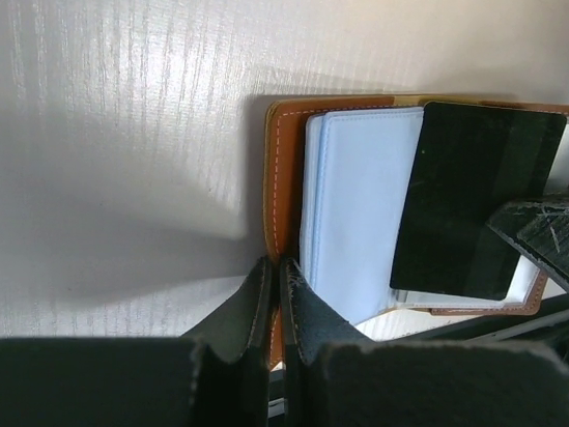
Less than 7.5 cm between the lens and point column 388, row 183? Nope.
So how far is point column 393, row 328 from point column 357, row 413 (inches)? About 7.9 in.
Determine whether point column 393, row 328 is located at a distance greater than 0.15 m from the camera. Yep.
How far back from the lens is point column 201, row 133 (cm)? About 12.0 cm.
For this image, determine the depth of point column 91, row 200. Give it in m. About 0.110 m.
